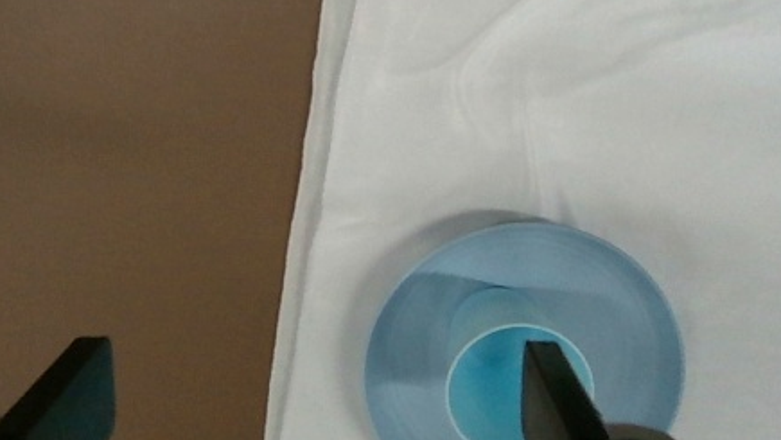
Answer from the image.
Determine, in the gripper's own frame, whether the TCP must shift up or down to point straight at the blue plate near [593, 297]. down
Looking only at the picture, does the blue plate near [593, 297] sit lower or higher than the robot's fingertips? higher
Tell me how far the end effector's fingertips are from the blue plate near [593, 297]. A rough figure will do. around 12 in
